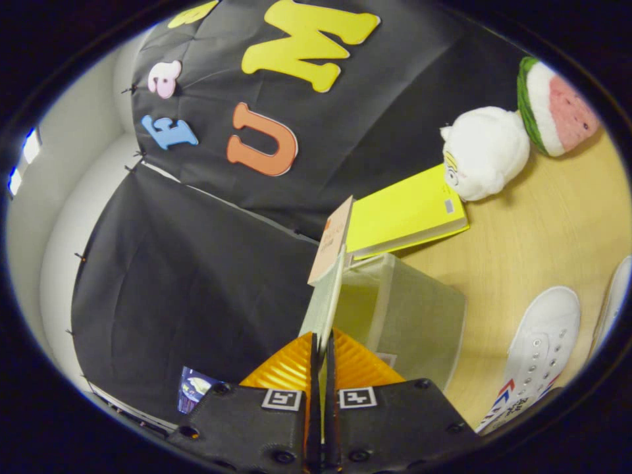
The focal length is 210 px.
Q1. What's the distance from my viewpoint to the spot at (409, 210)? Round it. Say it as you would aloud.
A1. Thirty-eight centimetres

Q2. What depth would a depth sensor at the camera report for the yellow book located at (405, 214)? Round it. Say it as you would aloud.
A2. Thirty-nine centimetres

